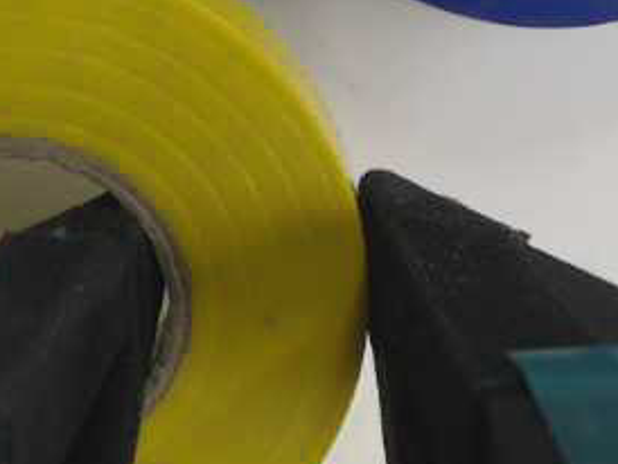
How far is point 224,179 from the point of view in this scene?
119 mm

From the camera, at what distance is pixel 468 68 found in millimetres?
184

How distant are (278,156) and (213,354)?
0.019 metres

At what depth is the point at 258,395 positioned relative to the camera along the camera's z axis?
0.418 feet

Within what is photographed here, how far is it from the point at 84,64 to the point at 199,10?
10mm

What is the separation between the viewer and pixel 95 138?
4.62 inches

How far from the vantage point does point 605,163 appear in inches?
7.41

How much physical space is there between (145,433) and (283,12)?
0.234ft

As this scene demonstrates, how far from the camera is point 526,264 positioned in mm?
98

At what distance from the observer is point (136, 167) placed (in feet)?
0.388

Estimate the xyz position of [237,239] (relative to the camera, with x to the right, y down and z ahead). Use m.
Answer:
(-0.006, 0.001, 0.121)

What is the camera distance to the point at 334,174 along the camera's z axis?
0.119 m

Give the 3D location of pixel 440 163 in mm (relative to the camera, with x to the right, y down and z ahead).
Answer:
(17, -9, 187)

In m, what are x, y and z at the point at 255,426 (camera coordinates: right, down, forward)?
(-0.005, 0.017, 0.129)

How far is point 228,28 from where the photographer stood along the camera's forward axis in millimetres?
114
